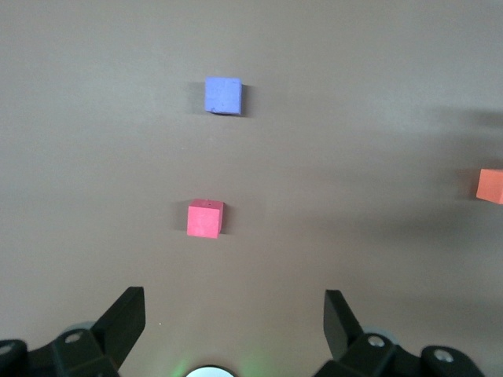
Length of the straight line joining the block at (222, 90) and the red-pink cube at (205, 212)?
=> ~22.3 centimeters
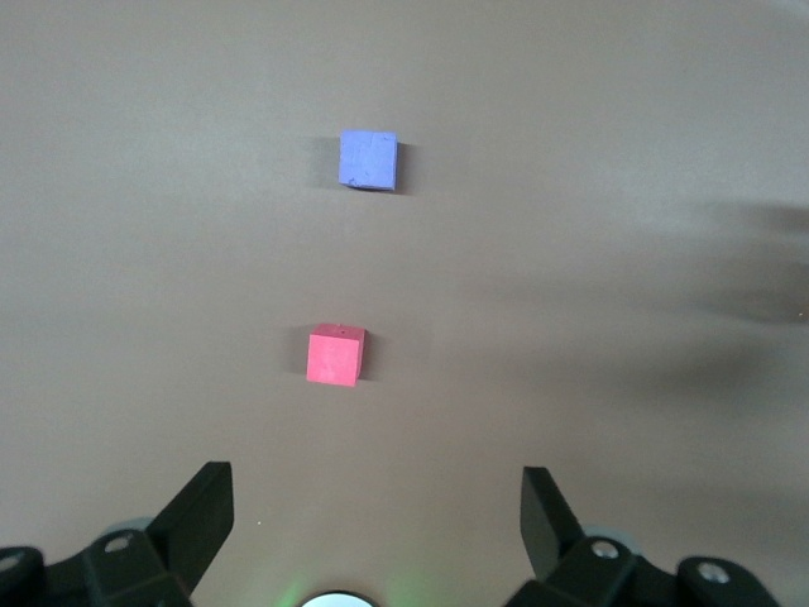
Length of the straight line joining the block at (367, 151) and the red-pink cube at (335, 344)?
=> ~22.4 centimeters
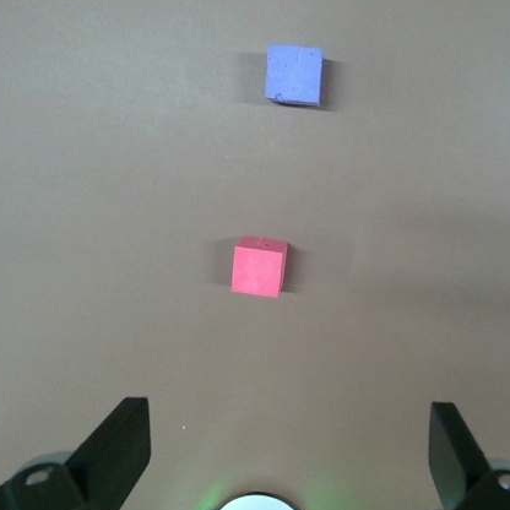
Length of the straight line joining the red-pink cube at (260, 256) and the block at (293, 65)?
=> ~22.5 centimeters
